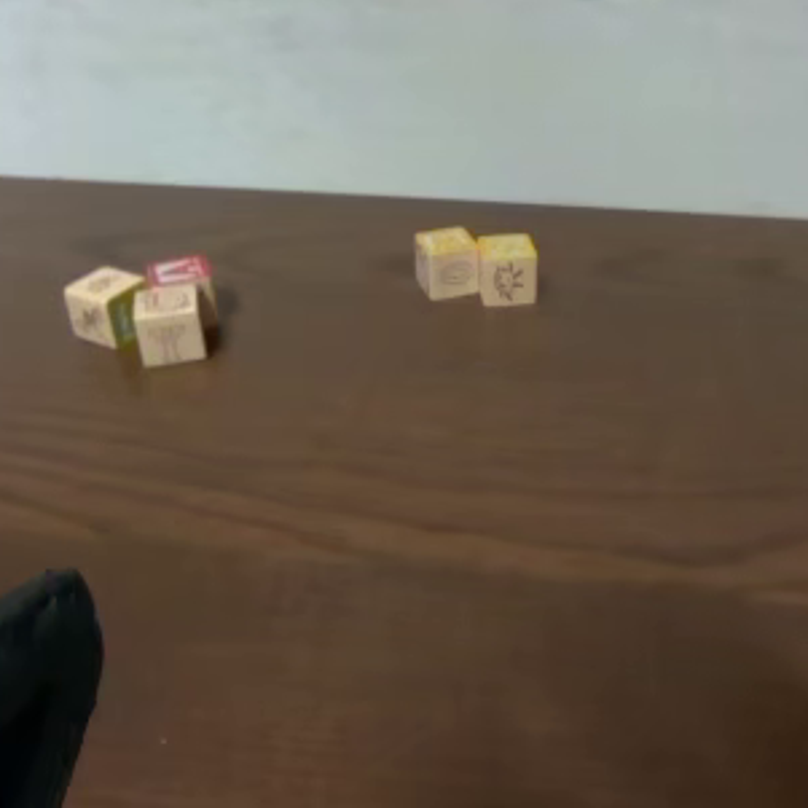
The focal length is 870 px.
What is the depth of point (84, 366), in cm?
43.2
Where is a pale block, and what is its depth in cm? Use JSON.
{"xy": [444, 245], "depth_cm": 48.5}
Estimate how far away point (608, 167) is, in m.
0.589
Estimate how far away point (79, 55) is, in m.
0.595
